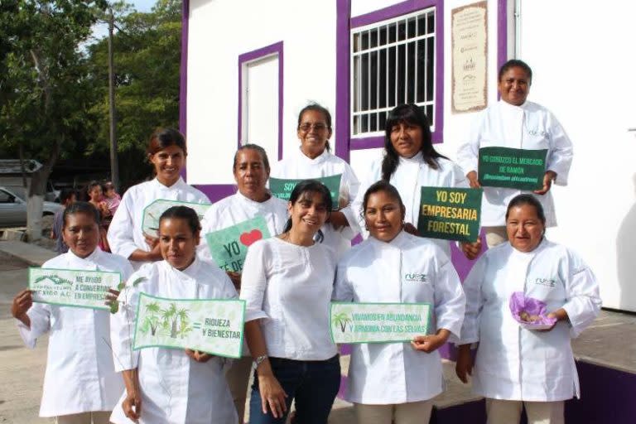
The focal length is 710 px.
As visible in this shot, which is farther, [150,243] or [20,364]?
[20,364]

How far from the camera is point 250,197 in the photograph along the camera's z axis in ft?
11.9

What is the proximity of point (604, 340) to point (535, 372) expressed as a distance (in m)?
1.64

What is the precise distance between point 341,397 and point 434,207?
182cm

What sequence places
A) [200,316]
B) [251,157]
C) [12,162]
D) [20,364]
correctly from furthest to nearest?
1. [12,162]
2. [20,364]
3. [251,157]
4. [200,316]

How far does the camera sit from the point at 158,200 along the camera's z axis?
12.8 feet

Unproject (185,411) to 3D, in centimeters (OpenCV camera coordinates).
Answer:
(-56, 85, 303)

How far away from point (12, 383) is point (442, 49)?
4829 mm

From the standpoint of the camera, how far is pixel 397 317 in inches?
118

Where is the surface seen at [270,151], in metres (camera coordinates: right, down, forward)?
(-0.65, -0.83, 9.73)

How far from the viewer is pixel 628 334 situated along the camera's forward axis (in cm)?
473

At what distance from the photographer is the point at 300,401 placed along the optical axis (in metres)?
3.11

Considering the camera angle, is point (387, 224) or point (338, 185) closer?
point (387, 224)

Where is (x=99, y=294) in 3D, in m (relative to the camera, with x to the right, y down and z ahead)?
(-1.05, 0.40, 3.44)

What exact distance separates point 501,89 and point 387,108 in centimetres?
323

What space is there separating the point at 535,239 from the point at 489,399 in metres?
0.80

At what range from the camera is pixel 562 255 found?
3301 mm

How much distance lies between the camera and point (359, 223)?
3879 millimetres

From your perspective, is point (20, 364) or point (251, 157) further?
point (20, 364)

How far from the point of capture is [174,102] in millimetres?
28672

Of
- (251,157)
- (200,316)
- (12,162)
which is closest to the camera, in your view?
(200,316)

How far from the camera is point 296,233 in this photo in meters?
3.09

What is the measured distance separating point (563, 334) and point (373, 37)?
5.21 metres
